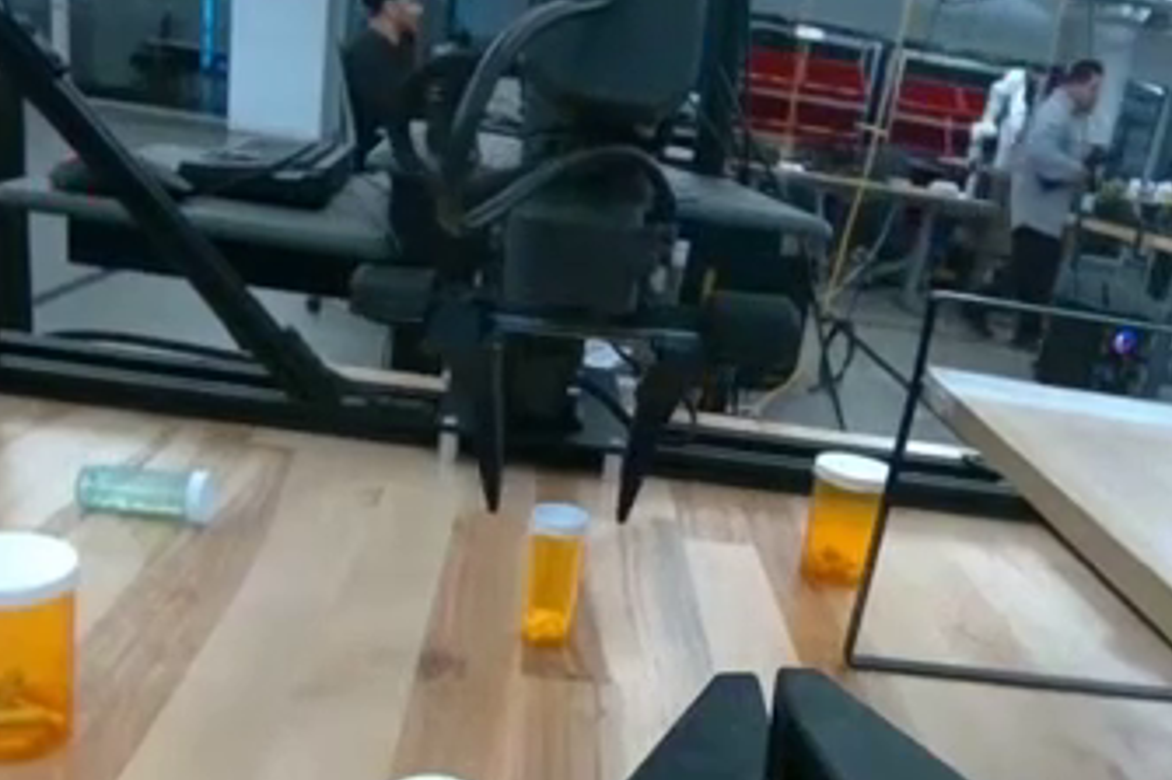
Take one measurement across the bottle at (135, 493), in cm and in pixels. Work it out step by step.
Real span ≈ 7.3 cm
Edge pixels: (75, 490), (215, 497)
Span in the image = √((215 − 75)² + (497 − 490)²) = 140 px
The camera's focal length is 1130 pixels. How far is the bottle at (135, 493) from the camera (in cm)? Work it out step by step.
Depth = focal length × real span / span in the image = 1130 × 7.3 / 140 = 58.9 cm
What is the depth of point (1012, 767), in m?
0.481
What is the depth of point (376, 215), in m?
1.199
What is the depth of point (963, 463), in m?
0.848
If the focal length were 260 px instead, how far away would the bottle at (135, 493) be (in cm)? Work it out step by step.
Depth = focal length × real span / span in the image = 260 × 7.3 / 140 = 13.6 cm
